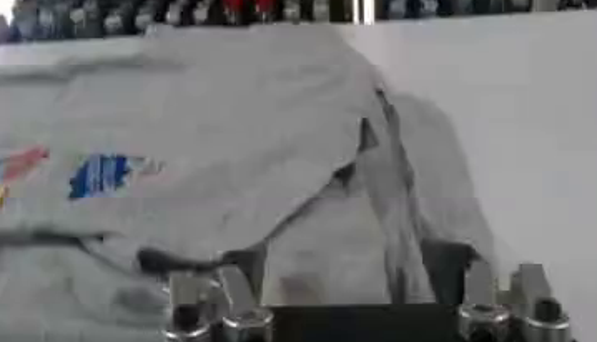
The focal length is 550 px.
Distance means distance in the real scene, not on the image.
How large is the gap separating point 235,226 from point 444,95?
0.20 meters

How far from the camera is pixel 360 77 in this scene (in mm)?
430

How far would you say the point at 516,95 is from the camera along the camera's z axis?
1.319 ft

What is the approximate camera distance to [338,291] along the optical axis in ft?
0.77

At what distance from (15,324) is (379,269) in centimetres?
15.9

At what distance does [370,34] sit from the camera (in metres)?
0.53

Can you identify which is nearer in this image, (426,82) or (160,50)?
(426,82)

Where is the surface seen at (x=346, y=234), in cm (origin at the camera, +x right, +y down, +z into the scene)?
(2.5, 3.2, 27.8)

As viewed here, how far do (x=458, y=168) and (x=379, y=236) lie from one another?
0.08m

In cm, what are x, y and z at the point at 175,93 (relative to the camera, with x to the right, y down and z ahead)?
(-9.7, -6.2, 44.5)

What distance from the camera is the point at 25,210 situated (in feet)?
1.05

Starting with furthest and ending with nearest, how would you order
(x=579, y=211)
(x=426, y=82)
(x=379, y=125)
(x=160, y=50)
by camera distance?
(x=160, y=50) → (x=426, y=82) → (x=379, y=125) → (x=579, y=211)

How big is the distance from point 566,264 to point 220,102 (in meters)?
0.27

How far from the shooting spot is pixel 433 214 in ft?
0.94

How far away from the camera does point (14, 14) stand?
1485mm

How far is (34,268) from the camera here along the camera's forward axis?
0.28m

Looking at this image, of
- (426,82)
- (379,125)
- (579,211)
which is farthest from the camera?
(426,82)

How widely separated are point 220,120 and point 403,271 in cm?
19.5

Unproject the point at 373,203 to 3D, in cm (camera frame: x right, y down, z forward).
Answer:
(4.1, 1.7, 30.2)

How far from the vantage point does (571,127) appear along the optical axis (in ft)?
1.18

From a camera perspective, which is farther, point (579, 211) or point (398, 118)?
point (398, 118)

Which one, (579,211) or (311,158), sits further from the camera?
(311,158)

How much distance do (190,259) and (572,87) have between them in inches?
12.48
